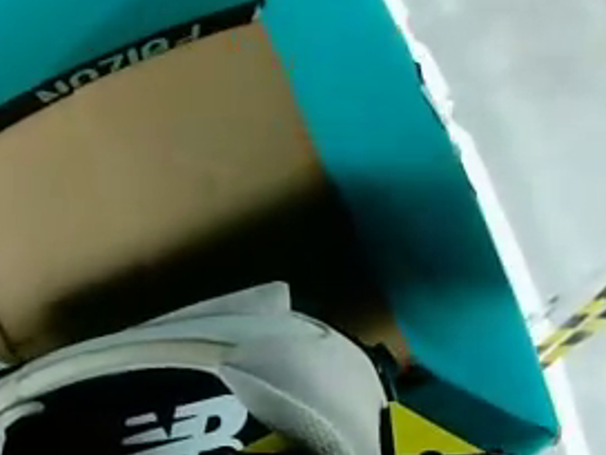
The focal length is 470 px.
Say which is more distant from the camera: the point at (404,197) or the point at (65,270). The point at (65,270)
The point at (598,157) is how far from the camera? 131.3 centimetres
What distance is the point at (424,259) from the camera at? 23.5 centimetres
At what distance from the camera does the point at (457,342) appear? 23.9 centimetres
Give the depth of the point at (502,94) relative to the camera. 124.9 centimetres
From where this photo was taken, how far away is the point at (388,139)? 21.6 centimetres
